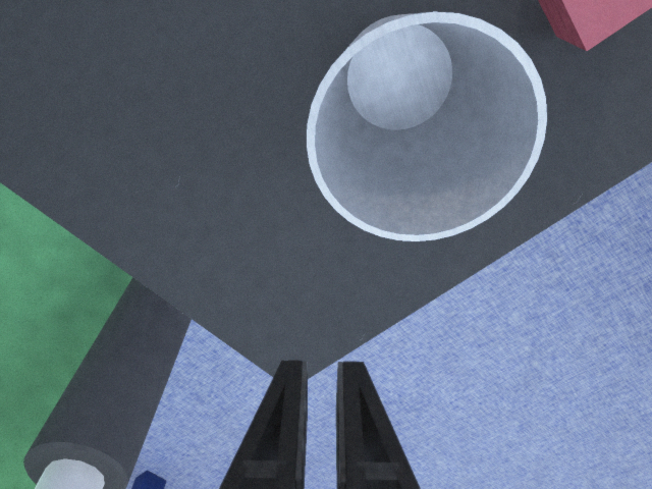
Q: What depth would a depth sensor at the camera report for the cup near (426, 125)?
1: 132 mm
2: 254 mm
3: 486 mm
4: 930 mm
A: 2
Q: In three-dimensional space, how far apart are the surface at (258, 293) and the cup near (426, 125)?
1: 265 mm
2: 158 mm
3: 95 mm
A: 2
Q: Where along the depth axis is the surface at (200, 30), counting from the camera?
1: 239 mm
2: 345 mm
A: 1
Q: Give me the depth of the surface at (148, 108).
1: 158 mm
2: 262 mm
A: 2
Q: Is the surface at (187, 390) less than 3300 mm out from the lens?
1: Yes
2: No
A: 1
Q: Distance of the surface at (390, 321) from the lens?
1: 184 mm
2: 341 mm
A: 2
Q: Determine the additional camera distance of the surface at (229, 194) over the surface at (506, 125).
1: 149 mm
2: 64 mm
3: 98 mm
A: 3
